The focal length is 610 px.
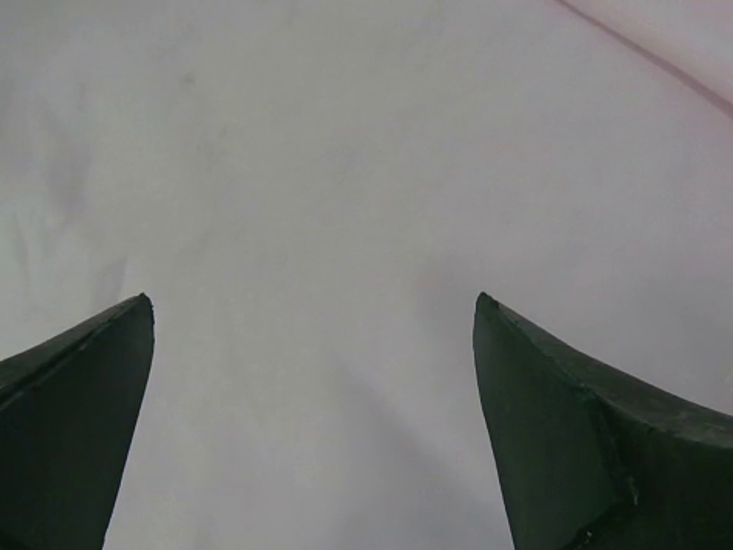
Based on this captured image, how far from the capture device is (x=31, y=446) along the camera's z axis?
0.089 m

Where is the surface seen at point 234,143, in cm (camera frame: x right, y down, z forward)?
(-5.7, -5.7, 25.7)

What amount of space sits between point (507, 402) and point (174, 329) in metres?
0.183

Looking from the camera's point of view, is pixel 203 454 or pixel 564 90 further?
pixel 203 454

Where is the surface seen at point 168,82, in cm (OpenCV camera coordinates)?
(-8.9, -8.6, 26.2)

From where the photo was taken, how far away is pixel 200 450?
0.266 metres

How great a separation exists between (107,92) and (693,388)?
0.885ft

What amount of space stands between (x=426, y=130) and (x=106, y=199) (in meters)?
0.148

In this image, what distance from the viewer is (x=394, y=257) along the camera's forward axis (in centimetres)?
24.6

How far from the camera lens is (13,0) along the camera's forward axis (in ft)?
0.907

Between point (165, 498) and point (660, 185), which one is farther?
point (165, 498)

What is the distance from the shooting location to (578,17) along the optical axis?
0.229m

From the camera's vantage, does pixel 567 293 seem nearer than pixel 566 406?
No

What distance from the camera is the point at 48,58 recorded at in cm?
27.4

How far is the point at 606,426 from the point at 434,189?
0.170 m

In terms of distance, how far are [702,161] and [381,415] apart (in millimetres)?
153

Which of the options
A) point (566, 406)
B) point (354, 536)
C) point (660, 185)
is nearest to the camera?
point (566, 406)

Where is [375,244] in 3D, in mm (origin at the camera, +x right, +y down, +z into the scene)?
(3, -13, 247)

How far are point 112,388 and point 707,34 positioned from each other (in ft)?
0.752

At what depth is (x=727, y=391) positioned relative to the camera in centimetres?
22.5

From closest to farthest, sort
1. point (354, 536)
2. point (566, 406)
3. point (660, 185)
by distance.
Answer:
point (566, 406) → point (660, 185) → point (354, 536)

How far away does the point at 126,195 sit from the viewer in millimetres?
268

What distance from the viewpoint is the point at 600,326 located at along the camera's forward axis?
9.13 inches
